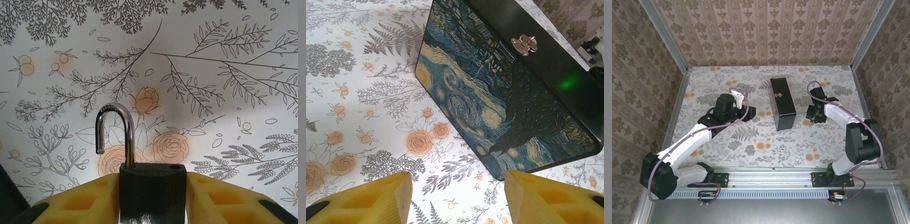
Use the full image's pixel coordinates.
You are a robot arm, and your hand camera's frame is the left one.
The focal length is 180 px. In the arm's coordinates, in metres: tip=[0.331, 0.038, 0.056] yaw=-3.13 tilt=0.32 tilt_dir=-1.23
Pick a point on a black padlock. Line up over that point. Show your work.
Black padlock: at (152, 189)
Where the gripper would land: (152, 181)
Error right in the image ≈ 0.001 m
Error up in the image ≈ 0.003 m
Image right, in the arm's axes = (cos(yaw), sin(yaw)) = (cos(-3.13), sin(-3.13)) = (-1.000, -0.012)
Image up, in the arm's axes = (-sin(yaw), cos(yaw)) = (0.012, -1.000)
Move = error right × image right + error up × image up = 0.001 × (-1.000, -0.012) + 0.003 × (0.012, -1.000) = (-0.001, -0.003) m
Target = tip + move = (0.331, 0.038) + (-0.001, -0.003) = (0.330, 0.035) m
Distance to move = √((-0.001)² + (-0.003)²) = 0.003 m
Lined up already (within 0.02 m)? 0.003 < 0.02, so yes
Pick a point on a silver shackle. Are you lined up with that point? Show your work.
Silver shackle: at (130, 135)
Where the gripper would land: (152, 181)
Error right in the image ≈ -0.012 m
Error up in the image ≈ 0.024 m
Image right, in the arm's axes = (cos(yaw), sin(yaw)) = (cos(-3.13), sin(-3.13)) = (-1.000, -0.012)
Image up, in the arm's axes = (-sin(yaw), cos(yaw)) = (0.012, -1.000)
Move = error right × image right + error up × image up = -0.012 × (-1.000, -0.012) + 0.024 × (0.012, -1.000) = (0.012, -0.024) m
Target = tip + move = (0.331, 0.038) + (0.012, -0.024) = (0.343, 0.014) m
Distance to move = √(0.012² + (-0.024)²) = 0.027 m
Lined up (within 0.02 m)? 0.027 ≥ 0.02, so no
